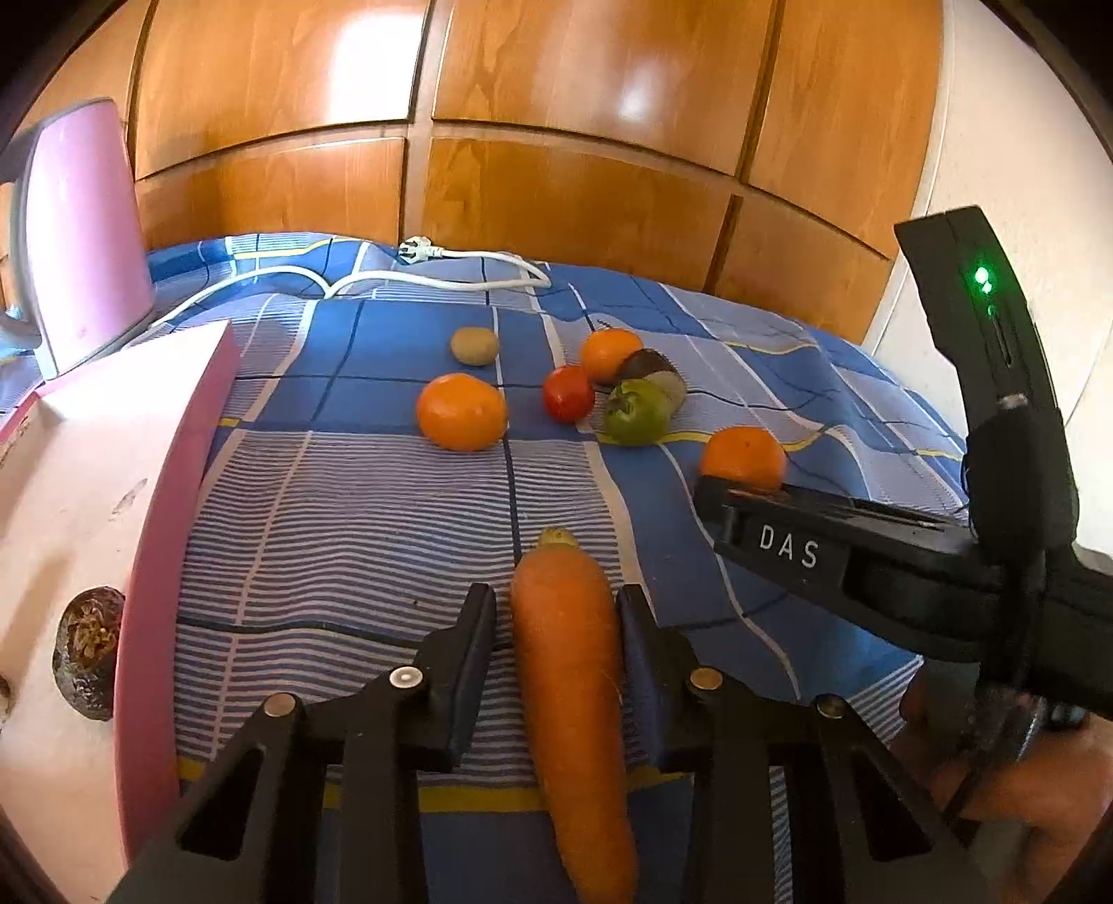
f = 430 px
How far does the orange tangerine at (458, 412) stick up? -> 2.5 cm
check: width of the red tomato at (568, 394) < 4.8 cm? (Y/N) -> Y
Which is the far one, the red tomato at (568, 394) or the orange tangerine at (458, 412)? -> the red tomato
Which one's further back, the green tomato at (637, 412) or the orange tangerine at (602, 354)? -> the orange tangerine
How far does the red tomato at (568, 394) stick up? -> 2.1 cm
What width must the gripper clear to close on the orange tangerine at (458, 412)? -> 3.9 cm
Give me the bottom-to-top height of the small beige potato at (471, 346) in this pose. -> 1.7 cm
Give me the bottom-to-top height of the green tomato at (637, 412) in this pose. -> 2.6 cm
